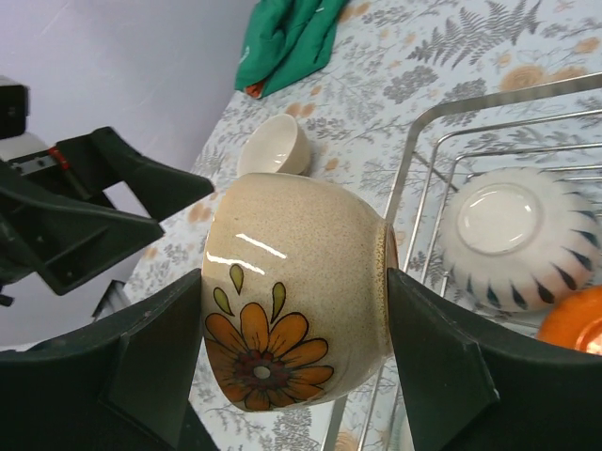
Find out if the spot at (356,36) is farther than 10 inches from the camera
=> Yep
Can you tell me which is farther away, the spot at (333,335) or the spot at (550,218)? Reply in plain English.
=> The spot at (550,218) is further away.
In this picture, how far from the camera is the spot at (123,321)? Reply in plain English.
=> It's 3.5 inches away.
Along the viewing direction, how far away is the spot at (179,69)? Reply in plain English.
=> 30.4 inches, roughly.
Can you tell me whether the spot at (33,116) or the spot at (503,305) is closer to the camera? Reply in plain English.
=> Going with the spot at (503,305).
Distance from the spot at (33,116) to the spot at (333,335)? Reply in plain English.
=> 29.7 inches
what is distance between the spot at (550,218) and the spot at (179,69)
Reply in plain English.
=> roughly 29.7 inches
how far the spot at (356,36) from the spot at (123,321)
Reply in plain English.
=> I'd say 24.6 inches.
